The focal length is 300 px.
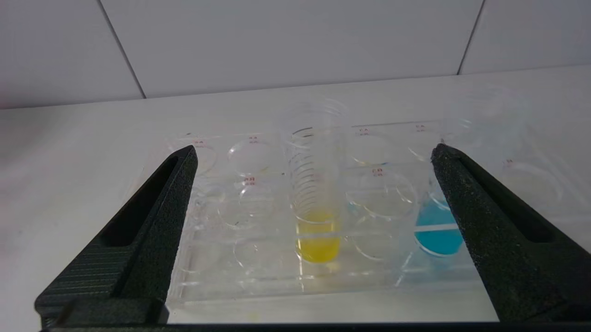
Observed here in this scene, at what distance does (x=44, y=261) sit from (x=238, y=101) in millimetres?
238

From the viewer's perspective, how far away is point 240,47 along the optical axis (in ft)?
1.136

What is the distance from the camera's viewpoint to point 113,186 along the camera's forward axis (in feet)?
0.905

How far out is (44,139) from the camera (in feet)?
1.088

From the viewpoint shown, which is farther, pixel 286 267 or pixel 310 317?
pixel 286 267

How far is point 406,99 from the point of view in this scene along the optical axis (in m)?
0.349

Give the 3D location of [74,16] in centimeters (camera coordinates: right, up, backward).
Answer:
(-23.1, 15.6, -31.2)

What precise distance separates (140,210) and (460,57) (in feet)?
1.326

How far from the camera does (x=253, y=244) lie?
0.226m

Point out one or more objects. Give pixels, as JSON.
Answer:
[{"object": "clear plastic many-holed tube rack", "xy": [231, 276]}]

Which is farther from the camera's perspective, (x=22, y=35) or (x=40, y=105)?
(x=40, y=105)

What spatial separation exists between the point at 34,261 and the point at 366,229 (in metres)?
0.256

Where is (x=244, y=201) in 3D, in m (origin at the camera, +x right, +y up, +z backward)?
(-0.041, -0.032, -0.255)

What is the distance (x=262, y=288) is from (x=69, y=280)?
15.4 centimetres

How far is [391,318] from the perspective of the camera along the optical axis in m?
0.185

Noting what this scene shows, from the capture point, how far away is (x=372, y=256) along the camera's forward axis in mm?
214

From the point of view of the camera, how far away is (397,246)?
0.713 feet

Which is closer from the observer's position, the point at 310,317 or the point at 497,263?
the point at 497,263
